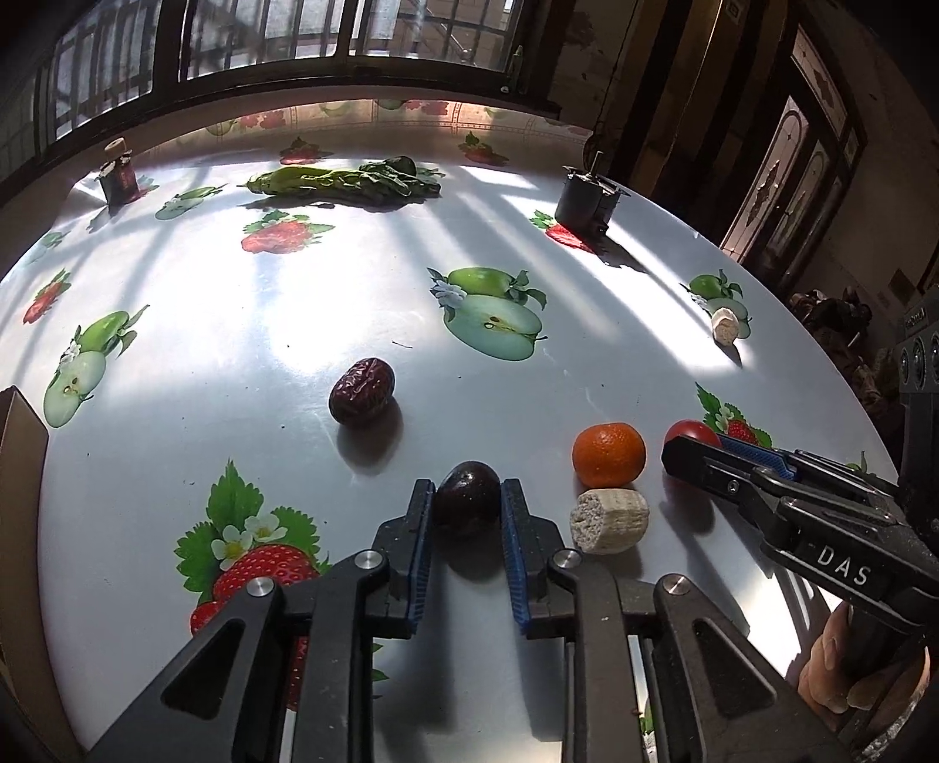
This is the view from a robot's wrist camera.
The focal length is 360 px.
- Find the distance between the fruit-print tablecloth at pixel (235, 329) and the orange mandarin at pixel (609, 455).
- 188mm or so.
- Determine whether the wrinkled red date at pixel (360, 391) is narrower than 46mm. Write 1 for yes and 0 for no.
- 1
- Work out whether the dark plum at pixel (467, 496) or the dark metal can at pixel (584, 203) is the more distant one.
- The dark metal can is farther.
